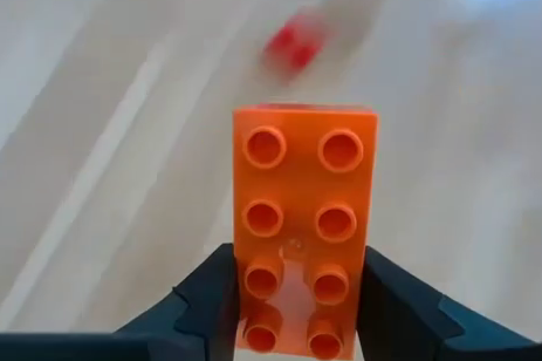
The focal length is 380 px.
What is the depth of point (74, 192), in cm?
23.9
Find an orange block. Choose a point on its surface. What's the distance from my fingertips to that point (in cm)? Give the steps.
Where the fingertips would meet: pixel (298, 263), depth ≈ 11.0 cm
Orange block: pixel (302, 144), depth ≈ 8.3 cm
Ahead = object depth - fingertip depth = 8.3 - 11.0 = -2.7 cm
Right of the fingertips ≈ -0.2 cm
Down from the fingertips ≈ -3.0 cm
Straight-line distance = √(ahead² + right² + down²) = √((-2.7)² + (-0.2)² + (-3.0)²) = 4.0 cm
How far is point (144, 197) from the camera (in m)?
0.250
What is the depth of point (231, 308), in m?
0.078
